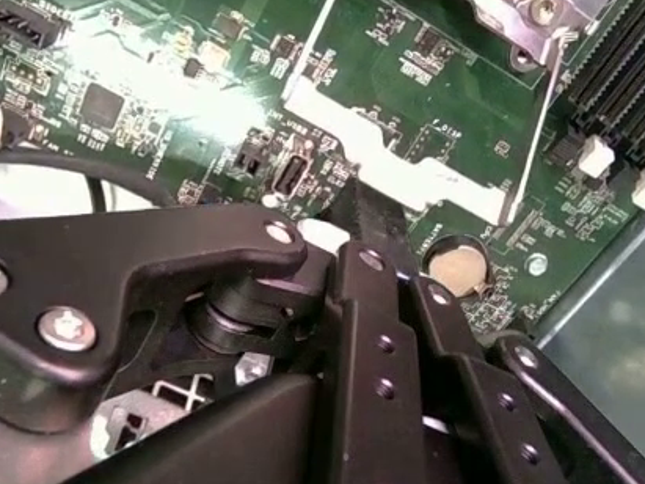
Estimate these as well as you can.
distance camera to point (270, 5) (metres)	0.176
measured depth of point (573, 46) (metres)	0.179
point (459, 260) z distance from camera (metres)	0.206
point (614, 214) distance from lens (metres)	0.205
range offset point (275, 57) behind point (364, 450) (metres)	0.110
point (32, 121) observed depth (metres)	0.191
range point (459, 260) to point (614, 214) (metres)	0.053
